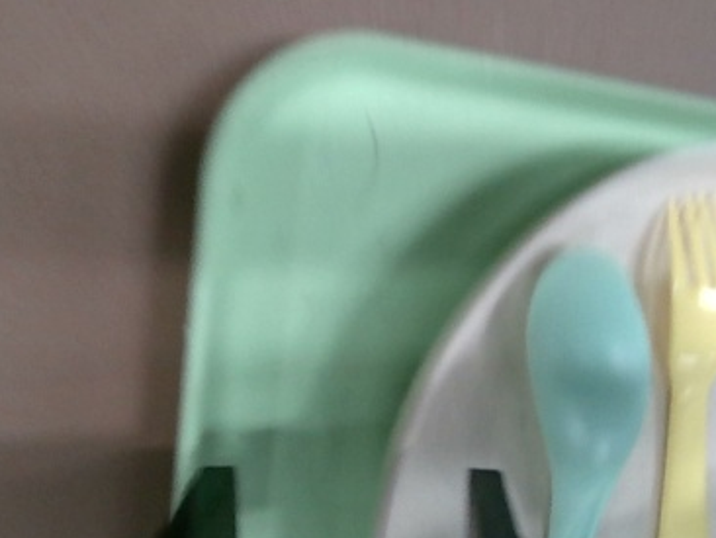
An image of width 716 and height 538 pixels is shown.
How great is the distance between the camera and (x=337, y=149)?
0.158m

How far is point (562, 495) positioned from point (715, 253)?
0.074 m

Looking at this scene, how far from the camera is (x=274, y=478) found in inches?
6.66

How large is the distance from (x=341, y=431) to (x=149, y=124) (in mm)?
78

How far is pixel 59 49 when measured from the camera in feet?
0.456

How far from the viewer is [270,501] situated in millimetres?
170

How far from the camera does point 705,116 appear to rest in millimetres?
191

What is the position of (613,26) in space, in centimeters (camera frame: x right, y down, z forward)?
(6.4, -6.1, 18.5)

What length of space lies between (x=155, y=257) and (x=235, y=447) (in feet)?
0.144

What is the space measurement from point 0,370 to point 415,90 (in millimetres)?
100

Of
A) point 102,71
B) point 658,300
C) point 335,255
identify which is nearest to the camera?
point 102,71

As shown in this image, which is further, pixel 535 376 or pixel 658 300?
pixel 658 300

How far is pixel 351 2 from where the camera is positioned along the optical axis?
0.158 m

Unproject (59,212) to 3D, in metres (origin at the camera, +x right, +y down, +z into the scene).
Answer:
(-0.056, -0.011, 0.145)

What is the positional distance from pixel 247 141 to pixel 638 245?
0.102m

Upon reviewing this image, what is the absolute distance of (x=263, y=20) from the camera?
15.2cm

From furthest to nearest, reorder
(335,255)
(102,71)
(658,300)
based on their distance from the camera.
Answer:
(658,300)
(335,255)
(102,71)

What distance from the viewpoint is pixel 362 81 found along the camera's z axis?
157 mm

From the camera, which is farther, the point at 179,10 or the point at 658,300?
the point at 658,300

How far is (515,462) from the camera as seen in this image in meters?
0.179

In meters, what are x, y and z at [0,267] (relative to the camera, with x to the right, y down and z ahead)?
(-0.066, 0.000, 0.143)

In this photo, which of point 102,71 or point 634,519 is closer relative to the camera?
point 102,71
